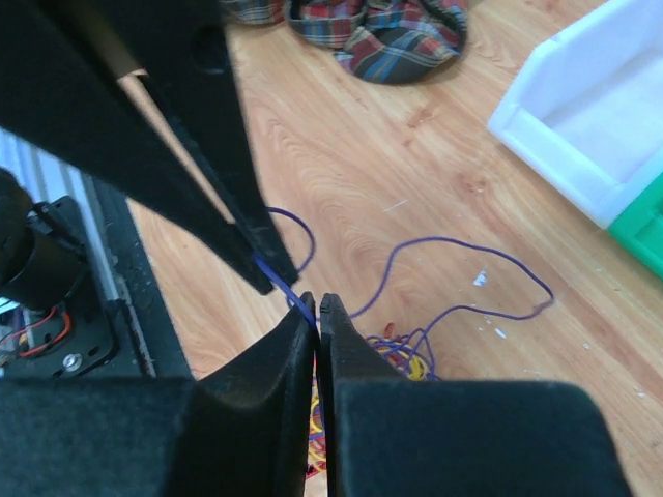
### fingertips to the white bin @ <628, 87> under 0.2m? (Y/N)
N

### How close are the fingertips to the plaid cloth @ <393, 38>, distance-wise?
around 0.371m

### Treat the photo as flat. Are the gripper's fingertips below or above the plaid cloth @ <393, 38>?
below

